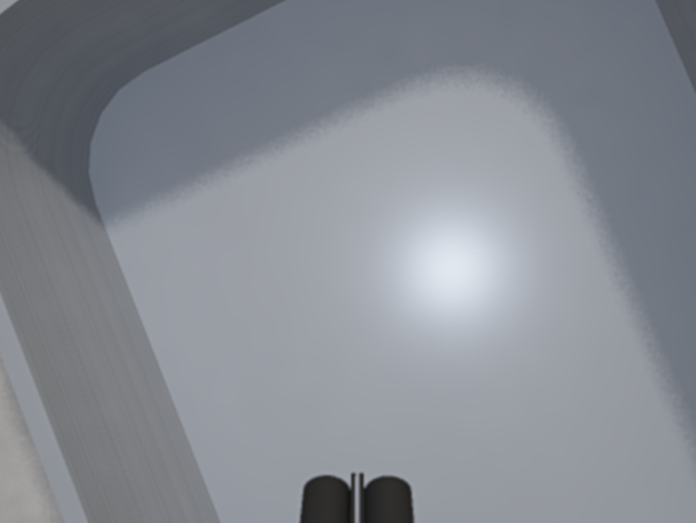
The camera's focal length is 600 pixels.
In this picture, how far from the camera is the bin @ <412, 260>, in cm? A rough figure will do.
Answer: Roughly 23 cm from the viewpoint.
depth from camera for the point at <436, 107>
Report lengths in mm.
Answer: 229 mm or so.
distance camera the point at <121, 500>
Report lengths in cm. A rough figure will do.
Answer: The camera is 20 cm from the point at <121, 500>.
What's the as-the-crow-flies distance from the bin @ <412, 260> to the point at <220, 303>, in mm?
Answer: Roughly 80 mm in a straight line.
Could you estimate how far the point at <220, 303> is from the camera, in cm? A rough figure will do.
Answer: It's 24 cm away.
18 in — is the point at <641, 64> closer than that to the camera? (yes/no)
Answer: Yes.
